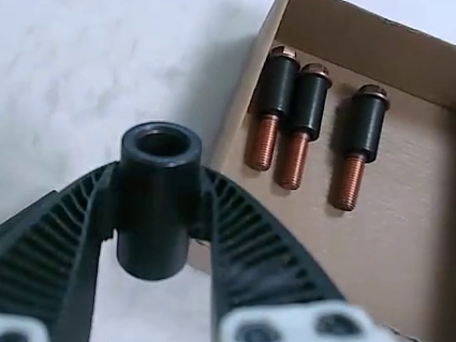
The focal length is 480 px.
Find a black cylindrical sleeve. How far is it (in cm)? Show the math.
Position in the image: (157, 229)
Edges: (157, 279), (167, 122)
Apparent size = √((167 − 157)² + (279 − 122)²) = 157 px
Real size ≈ 4.2 cm
Depth = focal length × real size / apparent size = 480 × 4.2 / 157 = 12.8 cm
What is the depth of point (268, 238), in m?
0.10
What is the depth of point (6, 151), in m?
0.25
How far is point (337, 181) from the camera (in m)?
0.26
